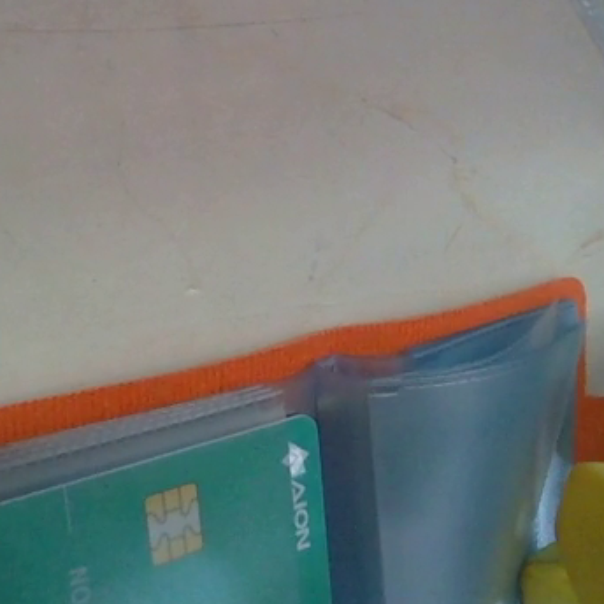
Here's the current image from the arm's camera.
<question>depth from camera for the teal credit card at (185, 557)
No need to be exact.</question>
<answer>10 cm</answer>
